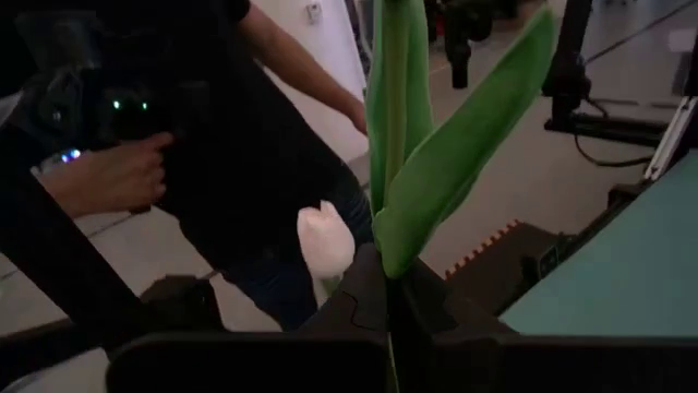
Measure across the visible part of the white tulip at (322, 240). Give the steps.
Physical size ~ 3.1 cm
Endpoints: (301, 249), (349, 231)
Apparent size = sqrt((349 - 301)**2 + (249 - 231)**2) = 51 px
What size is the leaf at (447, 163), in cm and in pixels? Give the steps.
Physical size ~ 5.9 cm
Endpoints: (380, 247), (553, 33)
Apparent size = sqrt((553 - 380)**2 + (247 - 33)**2) = 275 px
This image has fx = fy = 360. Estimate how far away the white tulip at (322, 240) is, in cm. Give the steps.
Depth = focal length * physical size / apparent size = 360 * 3.1 / 51 = 21.9 cm
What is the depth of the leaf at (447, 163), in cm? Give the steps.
Depth = focal length * physical size / apparent size = 360 * 5.9 / 275 = 7.7 cm
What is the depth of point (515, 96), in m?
0.068
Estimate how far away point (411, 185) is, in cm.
8.2
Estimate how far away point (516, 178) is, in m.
2.201
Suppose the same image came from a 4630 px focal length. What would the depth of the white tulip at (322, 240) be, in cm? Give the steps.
Depth = focal length * physical size / apparent size = 4630 * 3.1 / 51 = 281.4 cm
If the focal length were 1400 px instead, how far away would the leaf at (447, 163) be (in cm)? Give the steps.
Depth = focal length * physical size / apparent size = 1400 * 5.9 / 275 = 30.0 cm
